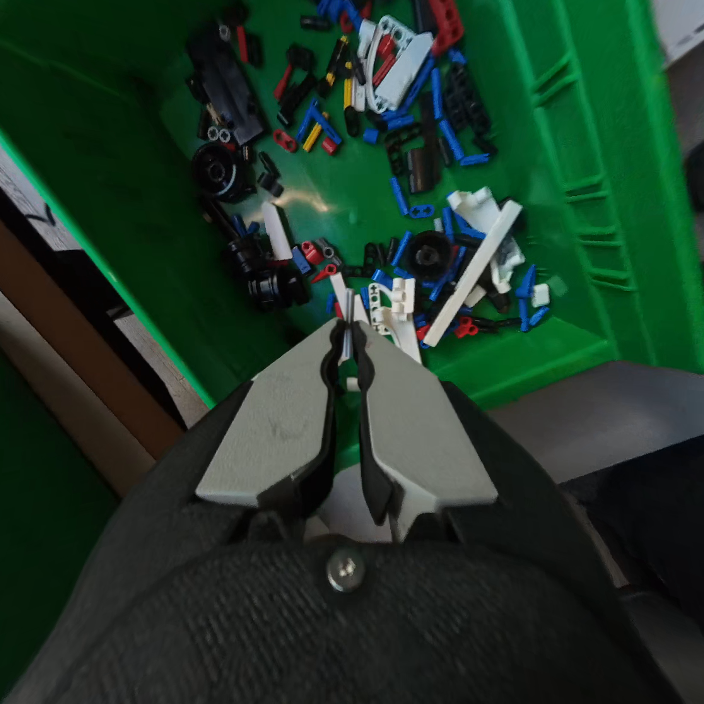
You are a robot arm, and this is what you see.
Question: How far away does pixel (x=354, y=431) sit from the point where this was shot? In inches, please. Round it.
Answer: About 10 inches

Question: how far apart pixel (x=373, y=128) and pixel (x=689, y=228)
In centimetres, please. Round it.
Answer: About 16 centimetres

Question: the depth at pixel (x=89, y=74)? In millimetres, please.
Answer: About 167 millimetres

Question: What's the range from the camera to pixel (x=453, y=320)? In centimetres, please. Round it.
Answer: About 23 centimetres

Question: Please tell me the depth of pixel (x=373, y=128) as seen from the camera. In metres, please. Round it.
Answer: About 0.19 metres

